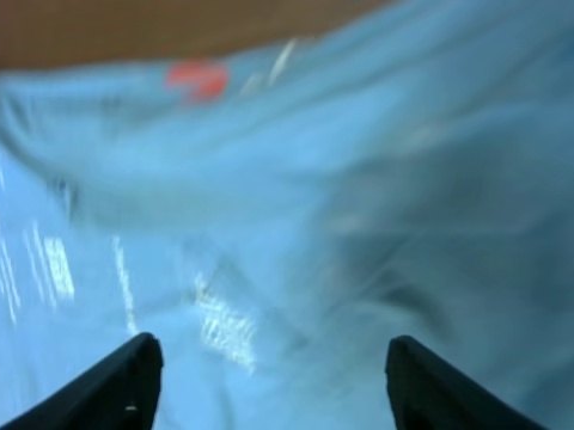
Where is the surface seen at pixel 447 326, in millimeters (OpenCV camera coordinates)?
(75, 52, 184)

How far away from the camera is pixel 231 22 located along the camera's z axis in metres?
0.191

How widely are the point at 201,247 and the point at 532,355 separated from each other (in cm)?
17.1

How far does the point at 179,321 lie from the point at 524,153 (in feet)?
0.670

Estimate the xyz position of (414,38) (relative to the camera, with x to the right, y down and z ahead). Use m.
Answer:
(0.054, -0.075, 0.165)

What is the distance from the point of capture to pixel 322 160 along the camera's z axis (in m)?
0.189

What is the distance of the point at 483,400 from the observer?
63mm

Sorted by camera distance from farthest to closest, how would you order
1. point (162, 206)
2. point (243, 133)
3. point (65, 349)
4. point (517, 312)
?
point (65, 349), point (162, 206), point (243, 133), point (517, 312)

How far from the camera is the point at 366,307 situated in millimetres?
196

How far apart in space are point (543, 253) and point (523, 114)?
2.30 inches

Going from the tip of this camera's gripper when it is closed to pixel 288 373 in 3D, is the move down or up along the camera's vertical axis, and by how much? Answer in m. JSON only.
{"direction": "down", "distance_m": 0.055}

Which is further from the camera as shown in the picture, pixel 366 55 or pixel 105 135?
pixel 105 135

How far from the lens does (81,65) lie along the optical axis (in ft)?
0.752

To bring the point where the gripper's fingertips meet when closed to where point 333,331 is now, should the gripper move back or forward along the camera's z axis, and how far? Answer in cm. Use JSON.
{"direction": "forward", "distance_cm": 11.0}

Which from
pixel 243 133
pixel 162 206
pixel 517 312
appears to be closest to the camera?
pixel 517 312

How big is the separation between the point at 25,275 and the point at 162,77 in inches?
7.61

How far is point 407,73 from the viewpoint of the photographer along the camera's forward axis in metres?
0.169

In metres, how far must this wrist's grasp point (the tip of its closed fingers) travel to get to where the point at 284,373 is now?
0.138

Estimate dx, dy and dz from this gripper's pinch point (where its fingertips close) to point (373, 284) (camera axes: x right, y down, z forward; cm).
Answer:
(4.6, 0.0, 9.8)

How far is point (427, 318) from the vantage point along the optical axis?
0.611 feet

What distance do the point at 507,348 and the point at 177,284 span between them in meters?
0.177

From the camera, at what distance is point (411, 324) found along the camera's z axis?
0.622ft

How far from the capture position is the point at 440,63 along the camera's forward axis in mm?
164

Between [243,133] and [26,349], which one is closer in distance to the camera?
[243,133]

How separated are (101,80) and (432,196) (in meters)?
0.197

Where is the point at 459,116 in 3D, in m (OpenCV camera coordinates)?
(0.072, -0.041, 0.165)

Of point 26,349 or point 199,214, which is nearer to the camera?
point 199,214
